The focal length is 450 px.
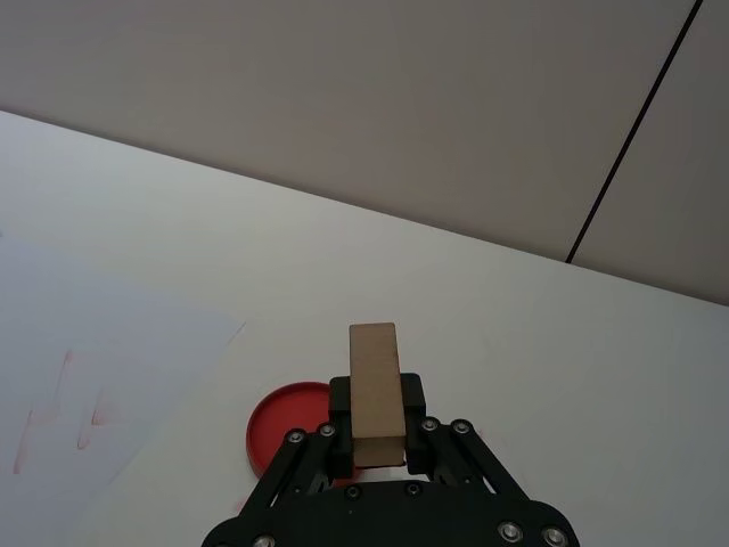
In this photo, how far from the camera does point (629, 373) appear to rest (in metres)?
0.32

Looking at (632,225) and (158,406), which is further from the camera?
(632,225)

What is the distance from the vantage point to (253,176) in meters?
0.47

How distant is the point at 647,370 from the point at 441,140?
0.24 m

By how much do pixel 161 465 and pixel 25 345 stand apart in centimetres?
12.5

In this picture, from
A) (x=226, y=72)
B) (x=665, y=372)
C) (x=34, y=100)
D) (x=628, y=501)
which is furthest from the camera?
(x=34, y=100)

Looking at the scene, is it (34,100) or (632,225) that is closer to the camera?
(632,225)

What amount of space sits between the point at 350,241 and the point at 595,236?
21.8cm

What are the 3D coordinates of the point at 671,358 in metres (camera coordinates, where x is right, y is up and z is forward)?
(0.235, -0.064, 0.339)

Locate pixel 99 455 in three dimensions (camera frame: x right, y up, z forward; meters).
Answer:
(-0.135, -0.093, 0.228)

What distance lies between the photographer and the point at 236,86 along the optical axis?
419mm

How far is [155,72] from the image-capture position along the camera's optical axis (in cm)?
43.5

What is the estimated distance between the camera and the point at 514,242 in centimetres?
42.6

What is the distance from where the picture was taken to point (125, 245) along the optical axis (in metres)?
0.36

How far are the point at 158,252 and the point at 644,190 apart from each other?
15.60 inches

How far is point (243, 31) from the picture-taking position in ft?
1.27

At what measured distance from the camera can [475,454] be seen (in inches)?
5.48

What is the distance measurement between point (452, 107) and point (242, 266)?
21.7cm

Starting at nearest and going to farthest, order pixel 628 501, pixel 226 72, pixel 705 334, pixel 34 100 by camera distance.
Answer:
pixel 628 501, pixel 705 334, pixel 226 72, pixel 34 100

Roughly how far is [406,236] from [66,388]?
0.930 feet

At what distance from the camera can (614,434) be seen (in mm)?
283

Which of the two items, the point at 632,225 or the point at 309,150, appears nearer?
the point at 632,225

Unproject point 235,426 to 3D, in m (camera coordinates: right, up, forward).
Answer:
(-0.072, -0.086, 0.251)
